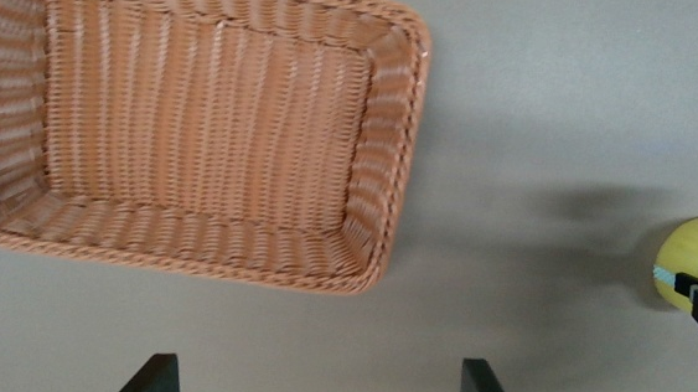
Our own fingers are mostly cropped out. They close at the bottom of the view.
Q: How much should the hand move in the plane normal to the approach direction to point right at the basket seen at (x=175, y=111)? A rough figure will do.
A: left: 14 cm; up: 12 cm
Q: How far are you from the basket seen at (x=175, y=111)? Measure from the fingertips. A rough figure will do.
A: roughly 33 cm
